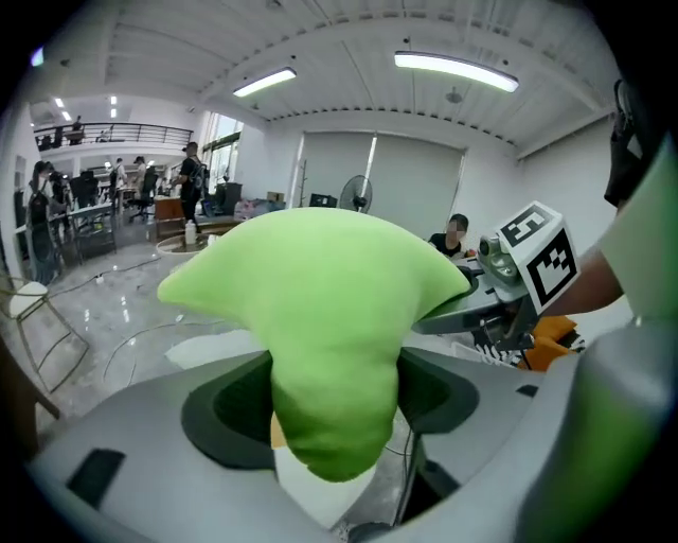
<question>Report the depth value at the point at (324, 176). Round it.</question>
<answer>roughly 319 cm</answer>
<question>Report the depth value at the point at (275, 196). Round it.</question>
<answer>roughly 354 cm</answer>
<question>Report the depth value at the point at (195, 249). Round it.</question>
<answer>roughly 96 cm</answer>
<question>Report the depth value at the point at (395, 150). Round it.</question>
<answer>roughly 249 cm</answer>
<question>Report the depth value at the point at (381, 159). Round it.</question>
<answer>roughly 265 cm</answer>
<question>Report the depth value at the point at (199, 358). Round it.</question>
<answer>roughly 51 cm</answer>
